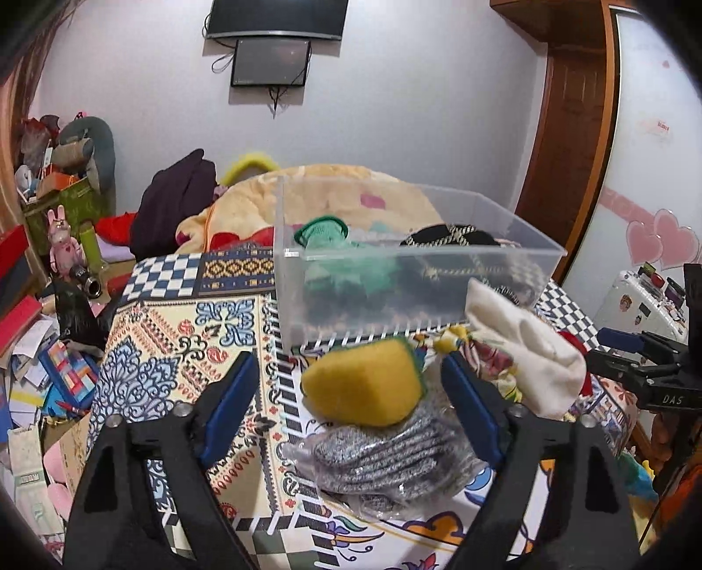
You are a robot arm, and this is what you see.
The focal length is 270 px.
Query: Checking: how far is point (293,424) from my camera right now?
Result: 139 mm
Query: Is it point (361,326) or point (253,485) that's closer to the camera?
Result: point (253,485)
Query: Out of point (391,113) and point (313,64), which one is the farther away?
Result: point (391,113)
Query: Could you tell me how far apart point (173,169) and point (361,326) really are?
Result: 925 mm
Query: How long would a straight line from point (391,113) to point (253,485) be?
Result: 1768 mm
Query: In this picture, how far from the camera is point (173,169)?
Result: 720 mm
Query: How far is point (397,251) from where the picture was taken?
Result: 145 mm
